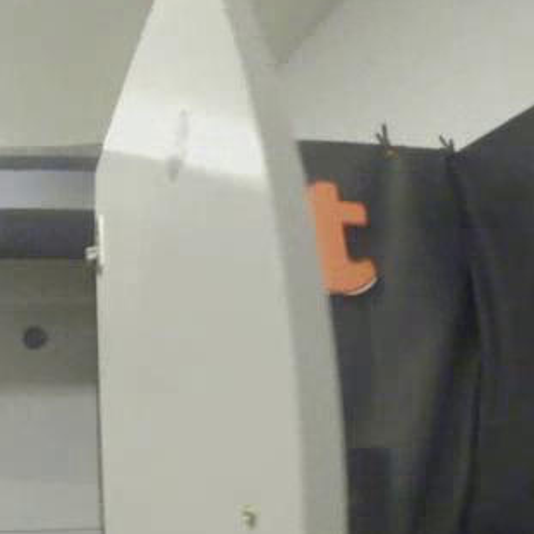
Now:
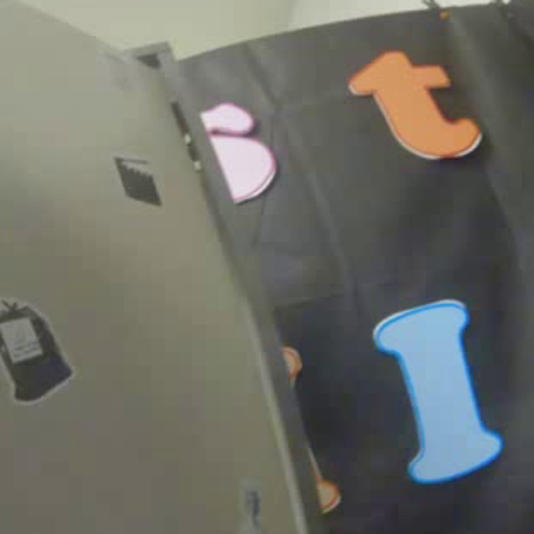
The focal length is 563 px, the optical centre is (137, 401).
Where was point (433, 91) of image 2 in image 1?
[348, 228]
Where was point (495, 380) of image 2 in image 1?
hidden
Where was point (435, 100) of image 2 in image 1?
[346, 237]
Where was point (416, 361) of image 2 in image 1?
hidden
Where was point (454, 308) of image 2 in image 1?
hidden
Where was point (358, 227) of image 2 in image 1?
hidden
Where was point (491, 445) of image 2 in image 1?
out of view
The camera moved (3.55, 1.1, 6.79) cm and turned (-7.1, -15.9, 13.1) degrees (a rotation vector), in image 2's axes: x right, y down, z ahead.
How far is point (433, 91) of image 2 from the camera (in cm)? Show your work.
Match in image 1: (348, 228)
Lens distortion: too large to triangulate
Depth ≈ 72.0 cm
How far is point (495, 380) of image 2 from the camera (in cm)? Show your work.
Match in image 1: hidden, so can't triangulate
Depth ≈ 73.6 cm
